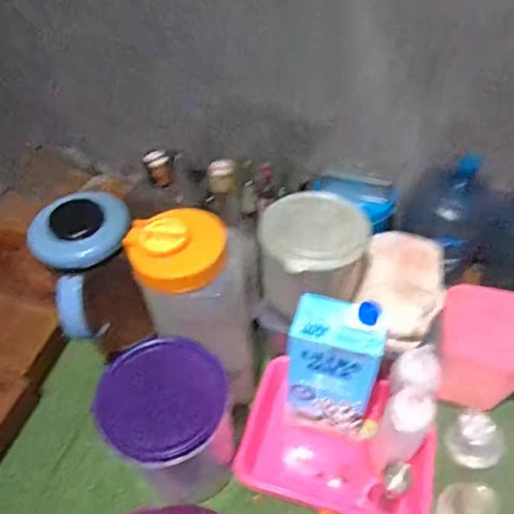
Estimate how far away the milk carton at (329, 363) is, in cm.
57.9
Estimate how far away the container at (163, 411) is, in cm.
56.2
